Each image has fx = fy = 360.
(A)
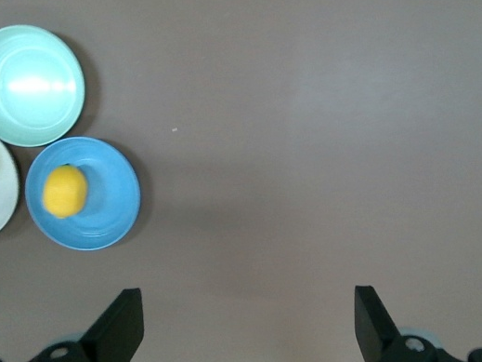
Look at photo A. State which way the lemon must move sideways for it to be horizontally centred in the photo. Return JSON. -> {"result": "right"}
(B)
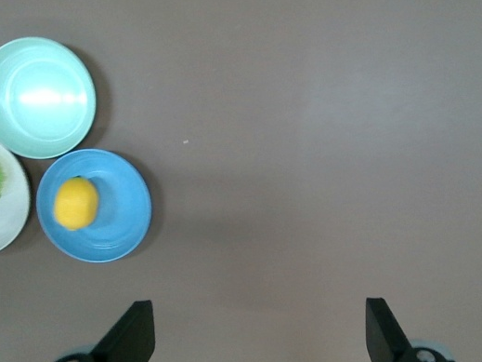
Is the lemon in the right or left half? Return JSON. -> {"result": "left"}
